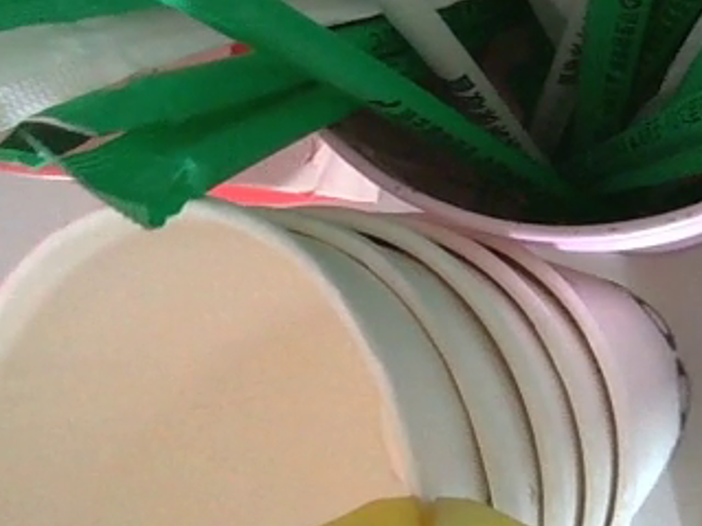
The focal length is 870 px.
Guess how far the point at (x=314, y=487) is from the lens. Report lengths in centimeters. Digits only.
16.6
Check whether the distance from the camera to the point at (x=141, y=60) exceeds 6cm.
yep
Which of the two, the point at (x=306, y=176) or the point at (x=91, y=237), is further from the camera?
point at (x=306, y=176)
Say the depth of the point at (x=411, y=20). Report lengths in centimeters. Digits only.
14.2
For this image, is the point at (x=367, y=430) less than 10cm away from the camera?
nope
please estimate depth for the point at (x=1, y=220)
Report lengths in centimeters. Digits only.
36.3
